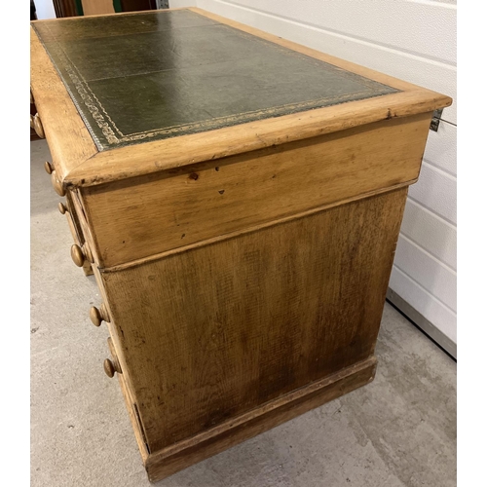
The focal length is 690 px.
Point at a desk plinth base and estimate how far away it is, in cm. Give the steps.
Pixel: (247, 420)
Opposite edges: (142, 459), (374, 373)
Apparent size = √((374 − 142)² + (459 − 373)²) = 247 px
True size ≈ 61.2 cm
Depth = focal length × true size ÷ apparent size = 690 × 61.2 ÷ 247 = 171.0 cm
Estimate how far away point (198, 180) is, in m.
1.261
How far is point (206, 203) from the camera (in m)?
1.292
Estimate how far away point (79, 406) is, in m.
1.831
